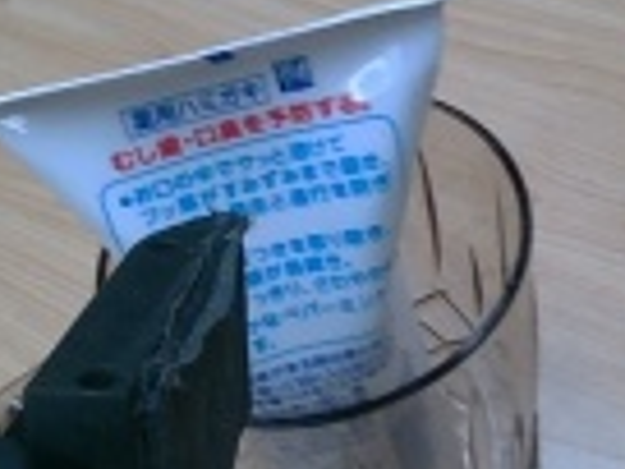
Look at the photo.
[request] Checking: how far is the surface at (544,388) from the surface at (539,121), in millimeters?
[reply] 103 millimeters or so.
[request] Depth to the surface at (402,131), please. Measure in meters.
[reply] I'd estimate 0.133 meters.
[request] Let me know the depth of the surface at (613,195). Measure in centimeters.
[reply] Approximately 29.7 centimeters.
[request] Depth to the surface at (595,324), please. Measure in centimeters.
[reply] Around 26.8 centimeters.
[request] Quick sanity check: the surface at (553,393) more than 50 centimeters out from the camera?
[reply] No
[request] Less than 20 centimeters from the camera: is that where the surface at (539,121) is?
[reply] No
